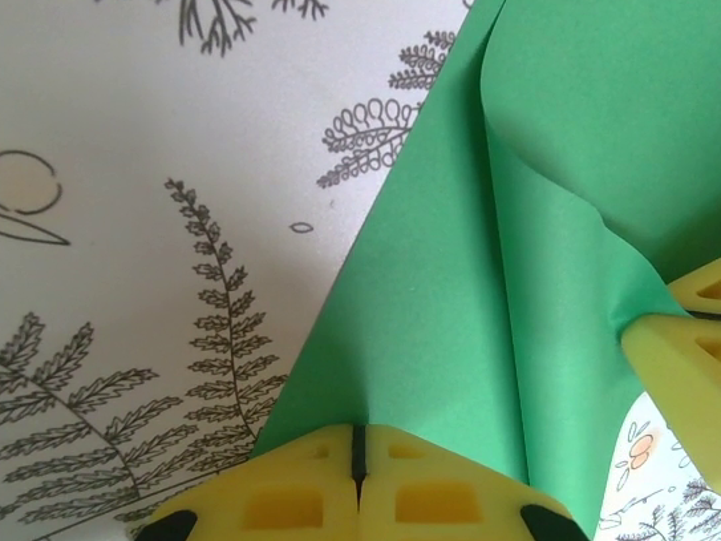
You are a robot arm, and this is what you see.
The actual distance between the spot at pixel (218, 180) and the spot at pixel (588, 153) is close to 2.5 in.
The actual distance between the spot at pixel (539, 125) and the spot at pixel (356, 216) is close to 1.3 in.
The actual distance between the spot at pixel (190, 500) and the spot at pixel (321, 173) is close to 1.8 in.
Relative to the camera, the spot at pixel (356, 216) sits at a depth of 3.0 in.
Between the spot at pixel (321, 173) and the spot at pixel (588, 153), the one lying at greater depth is the spot at pixel (588, 153).
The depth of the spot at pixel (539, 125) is 3.3 in.
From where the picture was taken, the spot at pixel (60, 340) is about 2.5 in away.
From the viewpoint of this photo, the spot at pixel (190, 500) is 2.6 in away.
